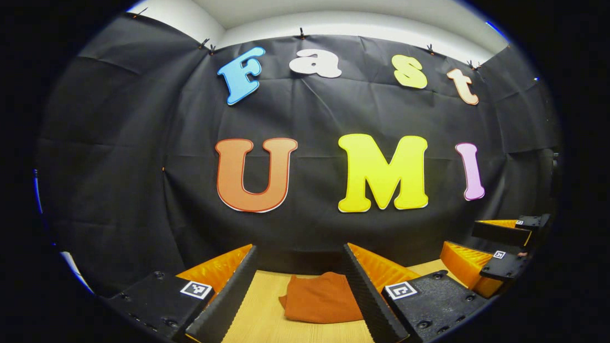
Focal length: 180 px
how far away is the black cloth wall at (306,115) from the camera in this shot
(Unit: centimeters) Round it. 63 cm.
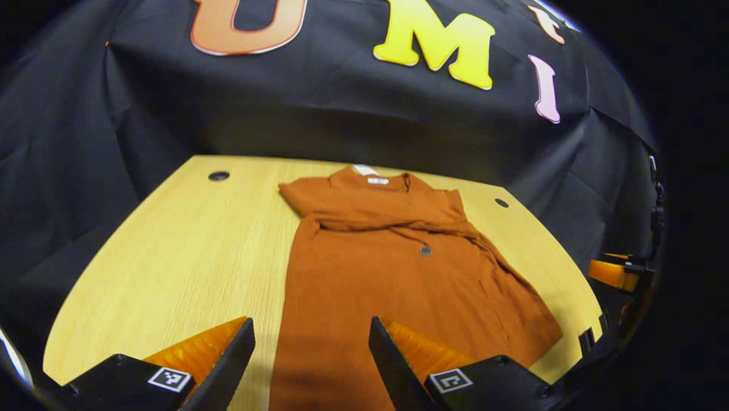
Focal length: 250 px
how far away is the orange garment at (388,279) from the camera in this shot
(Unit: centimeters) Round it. 31 cm.
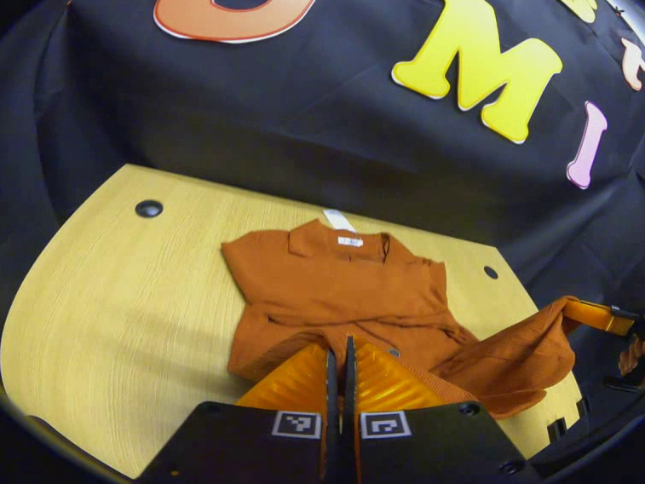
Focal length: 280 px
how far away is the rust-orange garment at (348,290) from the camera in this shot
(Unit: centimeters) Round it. 40 cm.
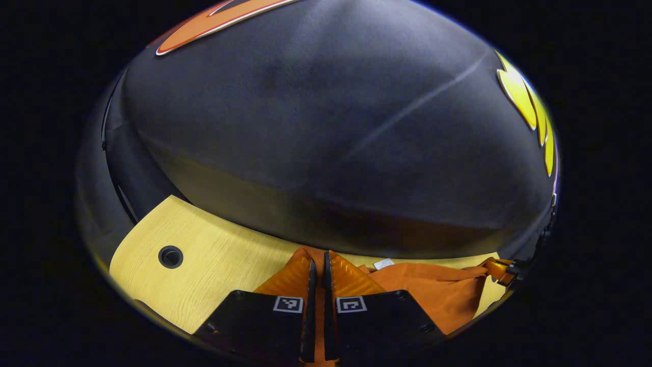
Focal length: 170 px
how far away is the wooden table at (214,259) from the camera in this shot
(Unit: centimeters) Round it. 19 cm.
